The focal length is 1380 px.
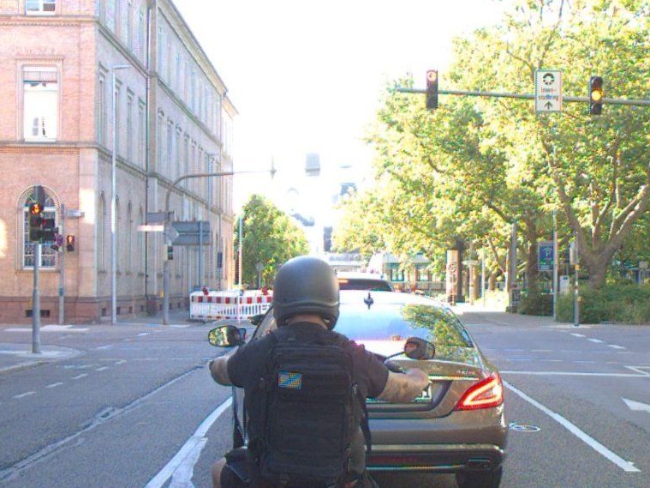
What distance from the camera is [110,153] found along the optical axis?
50963 millimetres

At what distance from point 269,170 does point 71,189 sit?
25.0ft

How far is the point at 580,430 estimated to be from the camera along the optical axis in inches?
568

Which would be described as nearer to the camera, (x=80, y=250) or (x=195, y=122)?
(x=80, y=250)

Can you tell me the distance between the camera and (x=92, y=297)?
4837cm

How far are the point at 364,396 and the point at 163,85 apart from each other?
59.6 m

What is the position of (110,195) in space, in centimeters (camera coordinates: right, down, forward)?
(-793, -170, 5170)

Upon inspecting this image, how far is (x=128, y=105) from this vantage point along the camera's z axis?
2237 inches

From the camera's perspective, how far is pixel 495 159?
2826 inches

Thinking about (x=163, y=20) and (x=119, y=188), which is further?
(x=163, y=20)

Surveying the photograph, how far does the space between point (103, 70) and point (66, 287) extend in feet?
25.0

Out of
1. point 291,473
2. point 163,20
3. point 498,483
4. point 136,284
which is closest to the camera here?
point 291,473

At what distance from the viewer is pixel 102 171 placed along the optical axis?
164ft

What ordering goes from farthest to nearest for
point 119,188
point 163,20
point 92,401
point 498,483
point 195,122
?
point 195,122
point 163,20
point 119,188
point 92,401
point 498,483

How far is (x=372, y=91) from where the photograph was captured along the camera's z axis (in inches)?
2964

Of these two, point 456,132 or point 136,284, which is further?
point 456,132

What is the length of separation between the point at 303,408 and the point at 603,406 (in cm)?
1343

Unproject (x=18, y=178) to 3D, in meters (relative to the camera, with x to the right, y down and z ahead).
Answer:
(-10.66, -2.14, 48.62)

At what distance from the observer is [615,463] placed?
1179cm

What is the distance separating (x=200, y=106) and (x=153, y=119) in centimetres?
1917

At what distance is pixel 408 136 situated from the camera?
76.4 metres

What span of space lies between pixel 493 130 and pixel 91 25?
1980cm

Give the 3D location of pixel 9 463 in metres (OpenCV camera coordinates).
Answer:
(-2.78, 1.85, 12.27)
